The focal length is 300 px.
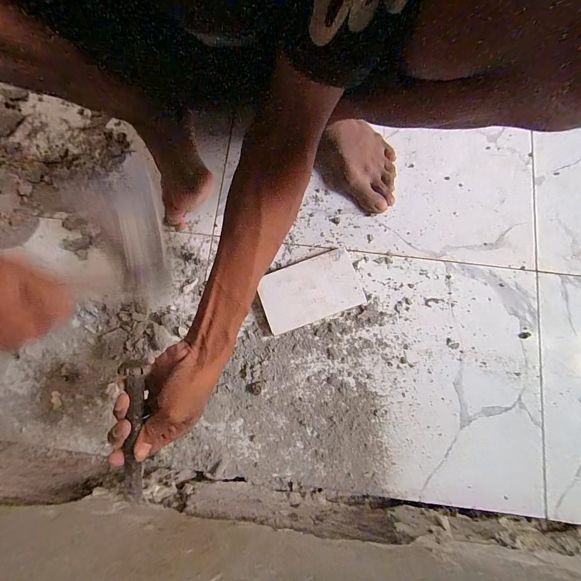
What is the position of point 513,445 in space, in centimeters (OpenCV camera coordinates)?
(29.6, 20.6, 39.9)

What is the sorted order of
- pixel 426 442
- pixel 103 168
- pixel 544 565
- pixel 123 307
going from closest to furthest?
1. pixel 544 565
2. pixel 426 442
3. pixel 123 307
4. pixel 103 168

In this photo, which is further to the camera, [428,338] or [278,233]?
[428,338]

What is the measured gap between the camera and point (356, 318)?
1.437 ft

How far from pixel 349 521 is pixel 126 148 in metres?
0.632

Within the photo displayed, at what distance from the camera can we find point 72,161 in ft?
1.615

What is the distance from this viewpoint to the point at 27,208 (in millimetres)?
475

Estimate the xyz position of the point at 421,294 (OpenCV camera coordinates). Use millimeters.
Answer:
(192, 6, 440)

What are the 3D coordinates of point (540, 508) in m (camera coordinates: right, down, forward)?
(0.321, 0.280, 0.384)

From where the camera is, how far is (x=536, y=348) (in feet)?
1.368

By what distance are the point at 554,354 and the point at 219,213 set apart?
0.541m

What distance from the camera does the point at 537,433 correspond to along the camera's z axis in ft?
1.321

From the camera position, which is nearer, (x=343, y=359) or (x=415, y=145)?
(x=343, y=359)

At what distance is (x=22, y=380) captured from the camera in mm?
429

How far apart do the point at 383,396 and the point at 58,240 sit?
0.541m

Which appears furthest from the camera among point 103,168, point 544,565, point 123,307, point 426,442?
point 103,168

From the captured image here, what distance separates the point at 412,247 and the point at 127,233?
380mm

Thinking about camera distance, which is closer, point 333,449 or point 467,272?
point 333,449

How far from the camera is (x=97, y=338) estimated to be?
0.437 meters

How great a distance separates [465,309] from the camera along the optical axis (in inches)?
17.12

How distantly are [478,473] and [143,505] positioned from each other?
1.338 feet

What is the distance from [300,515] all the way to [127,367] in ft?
0.863

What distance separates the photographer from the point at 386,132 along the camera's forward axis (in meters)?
0.494
